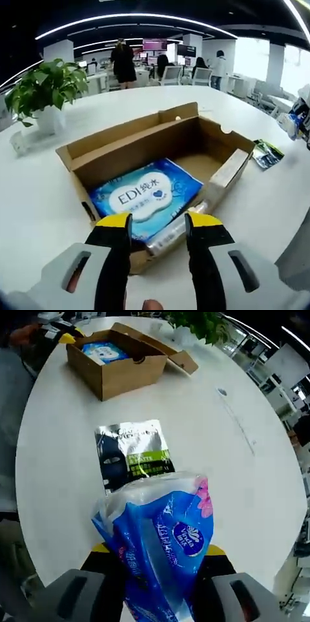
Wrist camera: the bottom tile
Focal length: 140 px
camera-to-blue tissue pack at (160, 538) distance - 6.0cm
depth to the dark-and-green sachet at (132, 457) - 21.8cm
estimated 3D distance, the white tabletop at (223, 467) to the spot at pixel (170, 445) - 12.8cm
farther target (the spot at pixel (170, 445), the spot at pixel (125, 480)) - the spot at pixel (170, 445)
